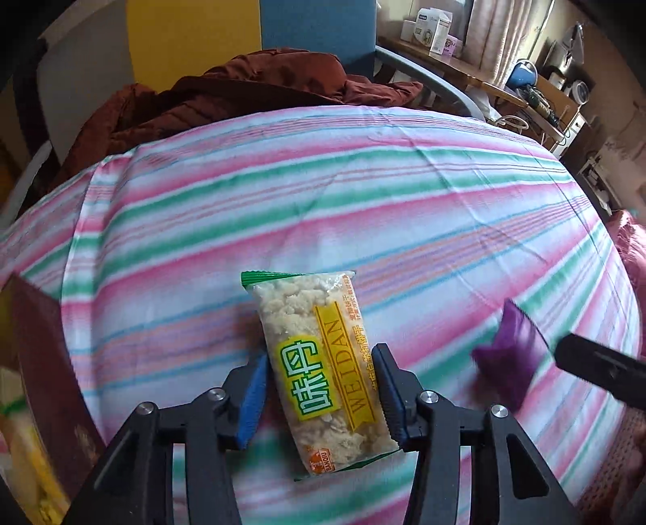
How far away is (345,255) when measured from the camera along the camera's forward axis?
164 millimetres

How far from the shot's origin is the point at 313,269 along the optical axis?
15.6 centimetres

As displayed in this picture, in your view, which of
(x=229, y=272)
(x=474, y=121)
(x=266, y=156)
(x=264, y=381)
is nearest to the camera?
(x=264, y=381)

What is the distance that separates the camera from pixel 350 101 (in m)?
0.31

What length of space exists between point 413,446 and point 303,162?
0.709 ft

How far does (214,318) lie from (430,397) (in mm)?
119

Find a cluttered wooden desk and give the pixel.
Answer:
(484, 76)

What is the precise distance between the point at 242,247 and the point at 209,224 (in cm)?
3.4

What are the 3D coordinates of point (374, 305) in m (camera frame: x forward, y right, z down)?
(0.150, 0.033, 0.015)

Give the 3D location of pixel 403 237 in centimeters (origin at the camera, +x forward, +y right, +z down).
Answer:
(17.6, 6.2, -3.4)

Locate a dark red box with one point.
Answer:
[44,363]

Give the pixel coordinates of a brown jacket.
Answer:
(242, 93)

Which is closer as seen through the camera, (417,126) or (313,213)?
(313,213)

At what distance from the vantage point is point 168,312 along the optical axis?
133 mm

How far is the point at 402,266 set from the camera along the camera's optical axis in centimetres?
16.5

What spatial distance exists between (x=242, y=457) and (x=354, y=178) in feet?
0.71

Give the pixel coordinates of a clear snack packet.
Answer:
[323, 368]

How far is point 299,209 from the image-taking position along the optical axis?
17.7 cm

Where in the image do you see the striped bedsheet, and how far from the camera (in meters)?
[363, 194], 0.191 meters

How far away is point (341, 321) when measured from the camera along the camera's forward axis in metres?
0.12

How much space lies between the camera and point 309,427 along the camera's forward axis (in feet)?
0.32
